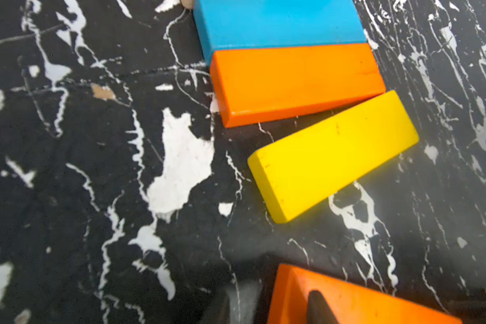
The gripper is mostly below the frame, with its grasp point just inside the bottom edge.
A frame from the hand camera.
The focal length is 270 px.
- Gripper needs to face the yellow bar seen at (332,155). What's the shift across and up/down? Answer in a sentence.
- To center the yellow bar seen at (332,155) on the tool axis, the gripper moves 1.1 inches to the right and 1.3 inches up.
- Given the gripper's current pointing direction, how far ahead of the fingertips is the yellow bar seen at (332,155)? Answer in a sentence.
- Only counting the approach direction, the yellow bar seen at (332,155) is forward of the fingertip plane by 1.8 inches.
